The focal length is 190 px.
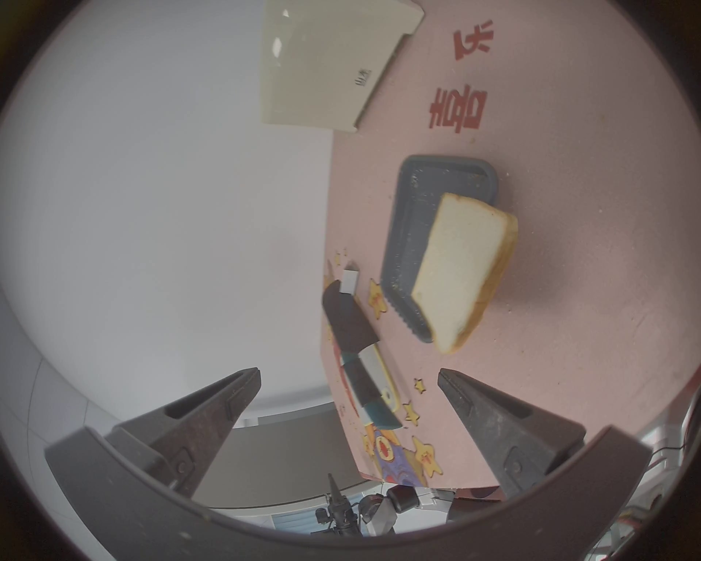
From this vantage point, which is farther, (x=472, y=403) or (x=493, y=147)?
(x=493, y=147)

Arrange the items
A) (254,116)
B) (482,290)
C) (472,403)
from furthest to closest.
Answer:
1. (254,116)
2. (482,290)
3. (472,403)

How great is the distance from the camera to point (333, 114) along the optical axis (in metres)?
0.23

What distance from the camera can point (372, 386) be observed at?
0.22 m

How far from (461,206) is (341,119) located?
0.26m

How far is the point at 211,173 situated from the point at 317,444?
127.0cm

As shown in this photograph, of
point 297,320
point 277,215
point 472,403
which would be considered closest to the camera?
point 472,403

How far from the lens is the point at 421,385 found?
19.4 centimetres

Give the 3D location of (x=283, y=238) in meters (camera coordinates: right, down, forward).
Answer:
(-0.189, -0.116, 0.516)

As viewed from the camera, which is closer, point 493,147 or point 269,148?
point 493,147

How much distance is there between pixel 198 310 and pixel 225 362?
1.123ft

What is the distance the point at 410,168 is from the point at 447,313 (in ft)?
0.46

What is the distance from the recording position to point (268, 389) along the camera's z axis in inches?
39.79

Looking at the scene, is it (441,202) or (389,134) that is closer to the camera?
(441,202)

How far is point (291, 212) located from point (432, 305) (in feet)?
1.48

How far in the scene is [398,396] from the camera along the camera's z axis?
0.24m

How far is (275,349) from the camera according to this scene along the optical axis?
0.80 metres

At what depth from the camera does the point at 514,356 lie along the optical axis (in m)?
0.10

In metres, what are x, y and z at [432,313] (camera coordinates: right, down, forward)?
(0.063, 0.026, 0.139)

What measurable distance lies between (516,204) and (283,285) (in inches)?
24.40

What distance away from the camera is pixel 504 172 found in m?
0.09

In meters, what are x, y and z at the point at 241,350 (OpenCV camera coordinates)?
(-0.473, 0.307, 0.729)

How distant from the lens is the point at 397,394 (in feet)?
0.80
